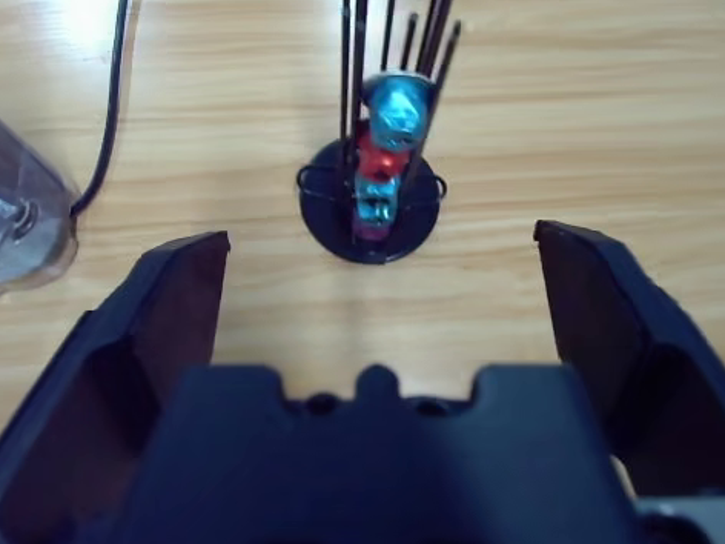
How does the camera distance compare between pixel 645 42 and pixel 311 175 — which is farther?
pixel 645 42

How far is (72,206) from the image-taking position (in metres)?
0.34

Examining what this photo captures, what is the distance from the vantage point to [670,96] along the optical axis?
1.360 ft

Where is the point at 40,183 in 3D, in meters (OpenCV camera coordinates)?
(-0.206, -0.057, 0.295)

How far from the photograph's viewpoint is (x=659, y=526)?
0.05m

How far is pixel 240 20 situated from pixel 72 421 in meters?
0.42

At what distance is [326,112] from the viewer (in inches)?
15.05

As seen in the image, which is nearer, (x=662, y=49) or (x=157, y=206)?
(x=157, y=206)

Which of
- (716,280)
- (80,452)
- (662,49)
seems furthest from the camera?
(662,49)

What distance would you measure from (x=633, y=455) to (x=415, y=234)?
10.76 inches

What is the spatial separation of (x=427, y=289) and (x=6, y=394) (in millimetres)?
296

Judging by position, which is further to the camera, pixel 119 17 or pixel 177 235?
pixel 119 17

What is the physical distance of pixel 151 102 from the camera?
0.37 metres

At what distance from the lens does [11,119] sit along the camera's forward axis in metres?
0.36

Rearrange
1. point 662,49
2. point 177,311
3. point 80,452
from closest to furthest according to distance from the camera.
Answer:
1. point 80,452
2. point 177,311
3. point 662,49

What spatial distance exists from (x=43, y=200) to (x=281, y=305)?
0.17m

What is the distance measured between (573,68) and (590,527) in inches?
18.21

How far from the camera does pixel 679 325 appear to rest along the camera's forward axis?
7.7 cm

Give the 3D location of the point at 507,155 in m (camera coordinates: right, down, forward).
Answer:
(0.124, -0.099, 0.385)

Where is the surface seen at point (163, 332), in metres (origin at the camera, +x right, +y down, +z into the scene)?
(-0.038, 0.012, 0.089)

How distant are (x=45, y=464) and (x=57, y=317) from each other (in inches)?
12.23

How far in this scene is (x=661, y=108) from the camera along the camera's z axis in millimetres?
410

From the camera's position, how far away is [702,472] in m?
0.07
